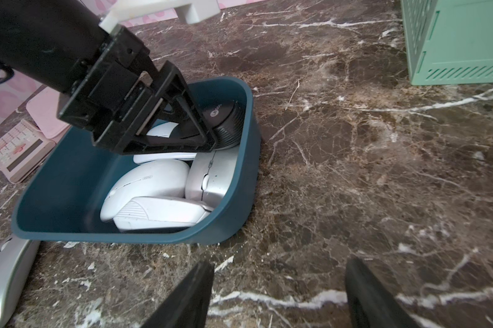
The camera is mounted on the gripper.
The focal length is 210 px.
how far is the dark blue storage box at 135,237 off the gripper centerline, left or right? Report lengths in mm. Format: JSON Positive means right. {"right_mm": -103}
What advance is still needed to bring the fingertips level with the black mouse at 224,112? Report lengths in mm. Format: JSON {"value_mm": 144}
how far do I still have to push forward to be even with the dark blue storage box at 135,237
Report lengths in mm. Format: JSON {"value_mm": 47}
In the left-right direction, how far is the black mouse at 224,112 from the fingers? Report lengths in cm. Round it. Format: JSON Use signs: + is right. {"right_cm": -5}
